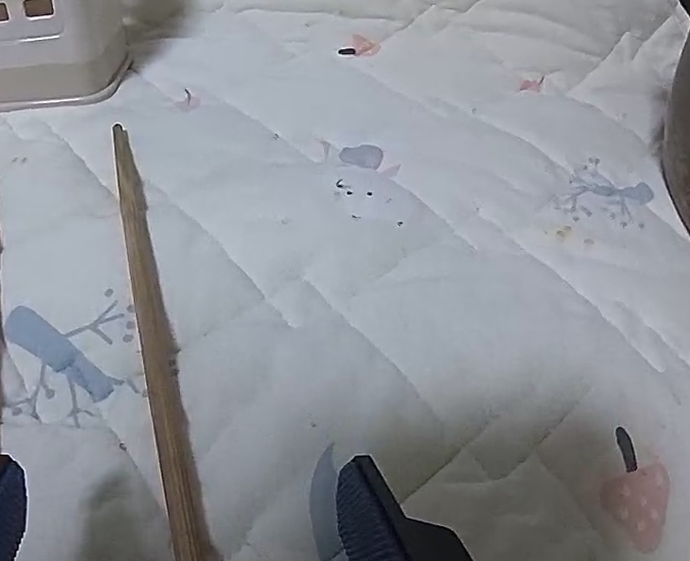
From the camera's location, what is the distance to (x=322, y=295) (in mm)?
200

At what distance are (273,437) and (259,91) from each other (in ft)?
0.625

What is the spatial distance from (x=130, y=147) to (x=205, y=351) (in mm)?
116

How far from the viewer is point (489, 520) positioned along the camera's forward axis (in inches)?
5.91

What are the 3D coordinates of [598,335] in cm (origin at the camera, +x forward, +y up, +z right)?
(20.1, -1.7, 8.7)

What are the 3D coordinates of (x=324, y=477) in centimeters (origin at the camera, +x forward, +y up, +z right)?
(15.4, -4.9, -0.4)

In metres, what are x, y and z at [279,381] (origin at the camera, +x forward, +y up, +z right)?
(0.174, -0.028, -0.018)

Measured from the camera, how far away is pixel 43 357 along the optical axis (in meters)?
0.169

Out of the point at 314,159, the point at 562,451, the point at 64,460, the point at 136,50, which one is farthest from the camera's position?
the point at 136,50

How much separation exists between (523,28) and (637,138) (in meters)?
0.095

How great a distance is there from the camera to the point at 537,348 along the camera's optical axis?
0.194 m

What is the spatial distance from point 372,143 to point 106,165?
113 millimetres

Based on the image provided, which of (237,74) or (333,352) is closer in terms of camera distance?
(333,352)

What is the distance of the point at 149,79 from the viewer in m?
0.297

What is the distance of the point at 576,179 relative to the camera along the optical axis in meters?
0.269

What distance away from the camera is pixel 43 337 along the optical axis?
0.174 meters

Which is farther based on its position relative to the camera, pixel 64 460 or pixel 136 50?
pixel 136 50

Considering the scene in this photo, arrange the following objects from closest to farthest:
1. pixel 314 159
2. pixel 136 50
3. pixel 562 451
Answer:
1. pixel 562 451
2. pixel 314 159
3. pixel 136 50

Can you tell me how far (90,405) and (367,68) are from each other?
233 millimetres

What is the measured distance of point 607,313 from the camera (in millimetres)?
210

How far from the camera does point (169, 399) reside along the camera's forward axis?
163mm

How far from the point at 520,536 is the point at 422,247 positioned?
10.8 centimetres

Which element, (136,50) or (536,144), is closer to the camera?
(536,144)
